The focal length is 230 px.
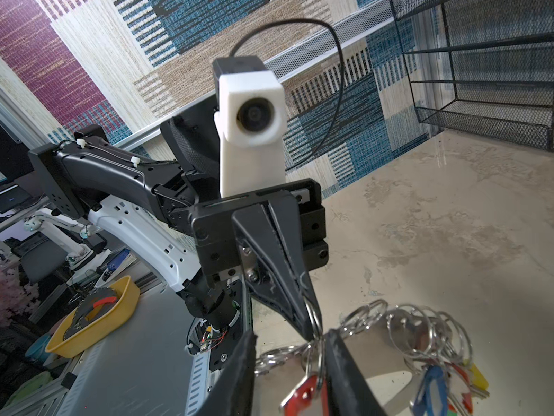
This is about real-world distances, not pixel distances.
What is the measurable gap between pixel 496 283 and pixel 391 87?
22.66 inches

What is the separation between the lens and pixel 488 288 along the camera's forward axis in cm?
32.8

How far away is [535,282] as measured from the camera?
30.5 centimetres

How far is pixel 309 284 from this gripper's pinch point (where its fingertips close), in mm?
29

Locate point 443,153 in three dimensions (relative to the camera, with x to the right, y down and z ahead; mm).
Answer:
(461, -141, 616)

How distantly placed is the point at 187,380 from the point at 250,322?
151 mm

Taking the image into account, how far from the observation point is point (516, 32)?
434 mm

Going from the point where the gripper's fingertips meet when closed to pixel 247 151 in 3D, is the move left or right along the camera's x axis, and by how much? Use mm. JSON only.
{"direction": "left", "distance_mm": 24}

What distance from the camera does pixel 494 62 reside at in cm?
50.0

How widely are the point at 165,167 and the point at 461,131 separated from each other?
0.766 meters

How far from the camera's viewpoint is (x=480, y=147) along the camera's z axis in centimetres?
56.2

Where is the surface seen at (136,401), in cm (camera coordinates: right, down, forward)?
(-28.2, 36.6, 49.6)

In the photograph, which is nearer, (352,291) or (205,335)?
(352,291)

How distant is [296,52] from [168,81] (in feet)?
1.096

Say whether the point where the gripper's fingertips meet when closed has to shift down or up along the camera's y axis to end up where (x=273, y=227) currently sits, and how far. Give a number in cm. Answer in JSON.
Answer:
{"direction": "up", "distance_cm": 3.8}

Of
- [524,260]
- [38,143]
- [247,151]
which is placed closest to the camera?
[247,151]

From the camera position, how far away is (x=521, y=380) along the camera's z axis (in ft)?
0.813

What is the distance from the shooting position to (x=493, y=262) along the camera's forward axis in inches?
13.79

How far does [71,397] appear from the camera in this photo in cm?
60.6

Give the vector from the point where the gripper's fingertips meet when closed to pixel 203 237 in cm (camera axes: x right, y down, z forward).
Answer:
(-5.3, -3.1, 6.3)

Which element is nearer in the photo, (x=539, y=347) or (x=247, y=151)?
(x=247, y=151)

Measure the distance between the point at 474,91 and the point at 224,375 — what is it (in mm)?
792

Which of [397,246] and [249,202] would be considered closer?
[249,202]

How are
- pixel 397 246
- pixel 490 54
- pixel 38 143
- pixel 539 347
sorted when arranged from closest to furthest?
pixel 539 347
pixel 397 246
pixel 490 54
pixel 38 143

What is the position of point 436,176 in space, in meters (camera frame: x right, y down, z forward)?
(0.400, -0.073, 0.559)

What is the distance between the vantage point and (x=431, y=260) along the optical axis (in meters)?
0.405

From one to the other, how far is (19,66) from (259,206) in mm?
759
